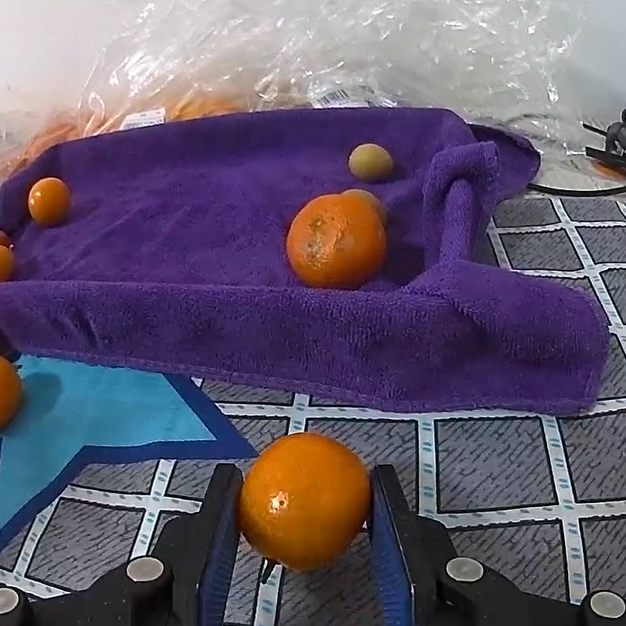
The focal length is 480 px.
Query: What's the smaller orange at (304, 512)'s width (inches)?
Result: approximately 1.1 inches
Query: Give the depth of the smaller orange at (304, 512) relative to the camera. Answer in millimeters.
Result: approximately 101 millimeters
